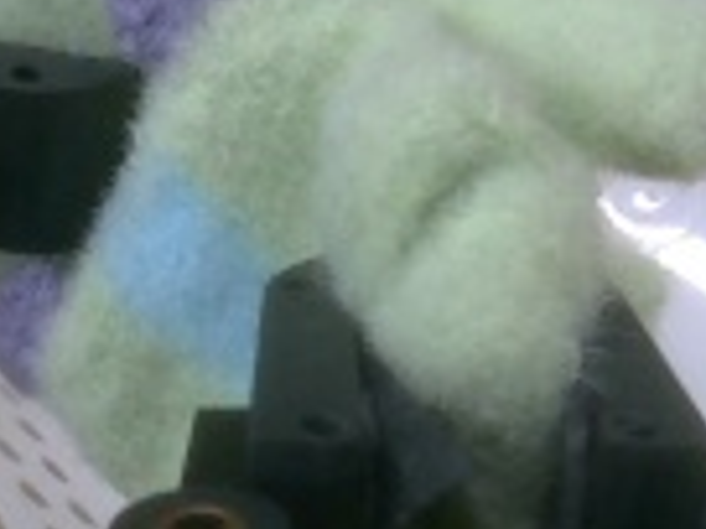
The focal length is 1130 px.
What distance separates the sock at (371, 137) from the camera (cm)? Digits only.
9
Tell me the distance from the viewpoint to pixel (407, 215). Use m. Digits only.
0.09
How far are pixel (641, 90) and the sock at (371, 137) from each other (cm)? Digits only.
2
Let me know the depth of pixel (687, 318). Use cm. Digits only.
23
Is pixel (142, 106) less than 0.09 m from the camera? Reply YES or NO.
NO.
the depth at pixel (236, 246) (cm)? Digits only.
11
